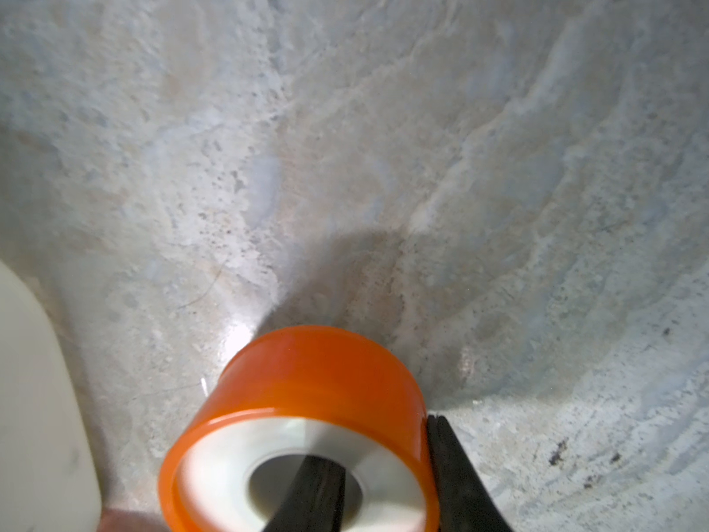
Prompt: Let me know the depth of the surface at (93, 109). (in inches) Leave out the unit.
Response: 3.3

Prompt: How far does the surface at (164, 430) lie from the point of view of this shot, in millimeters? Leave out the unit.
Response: 119

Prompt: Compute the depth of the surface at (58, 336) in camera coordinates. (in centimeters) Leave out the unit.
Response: 11.0

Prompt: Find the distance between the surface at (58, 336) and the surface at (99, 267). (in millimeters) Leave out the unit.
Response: 32

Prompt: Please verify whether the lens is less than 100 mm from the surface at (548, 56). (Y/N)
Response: Y

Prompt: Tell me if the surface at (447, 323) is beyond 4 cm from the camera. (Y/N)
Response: Y

